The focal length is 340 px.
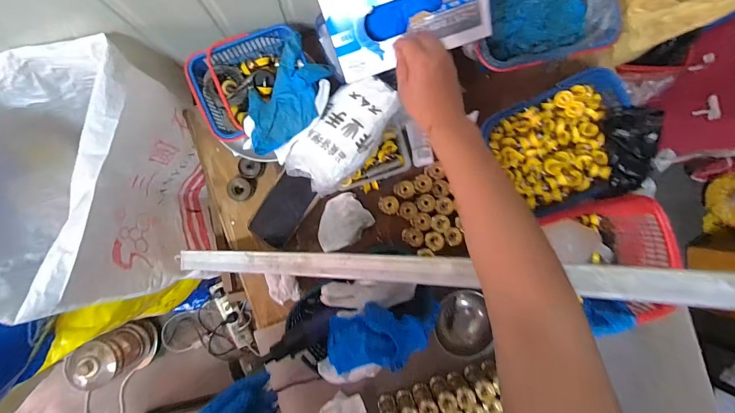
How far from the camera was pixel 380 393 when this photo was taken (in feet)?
2.059

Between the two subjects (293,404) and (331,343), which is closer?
(331,343)

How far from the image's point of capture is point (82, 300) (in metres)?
0.481

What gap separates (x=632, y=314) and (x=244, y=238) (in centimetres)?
64.9

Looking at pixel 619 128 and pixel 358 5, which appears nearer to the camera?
pixel 358 5

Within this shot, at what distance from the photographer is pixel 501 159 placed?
521 millimetres

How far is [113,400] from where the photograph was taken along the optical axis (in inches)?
43.23

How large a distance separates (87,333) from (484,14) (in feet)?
2.732

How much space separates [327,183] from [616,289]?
15.17 inches

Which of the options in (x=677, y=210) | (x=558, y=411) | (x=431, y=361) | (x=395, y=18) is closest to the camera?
(x=558, y=411)

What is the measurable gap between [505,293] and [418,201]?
32.3 centimetres

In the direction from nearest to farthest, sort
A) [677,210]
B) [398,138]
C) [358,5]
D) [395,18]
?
1. [358,5]
2. [395,18]
3. [398,138]
4. [677,210]

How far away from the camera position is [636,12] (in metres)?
0.550

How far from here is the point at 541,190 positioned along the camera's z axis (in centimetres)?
53.8

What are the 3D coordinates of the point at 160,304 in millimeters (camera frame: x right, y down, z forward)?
(-555, 264, 907)

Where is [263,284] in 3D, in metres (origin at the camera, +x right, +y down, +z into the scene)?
(-0.187, 0.139, 0.604)

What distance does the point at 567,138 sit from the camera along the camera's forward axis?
1.803 feet

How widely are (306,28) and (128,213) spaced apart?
43.0 cm

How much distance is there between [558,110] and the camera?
21.84 inches

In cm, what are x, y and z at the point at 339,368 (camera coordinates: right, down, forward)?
(-4.1, 23.5, 49.1)

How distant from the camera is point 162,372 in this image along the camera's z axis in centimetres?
118.0

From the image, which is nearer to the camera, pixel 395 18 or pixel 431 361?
pixel 395 18

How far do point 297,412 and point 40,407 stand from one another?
1.051m
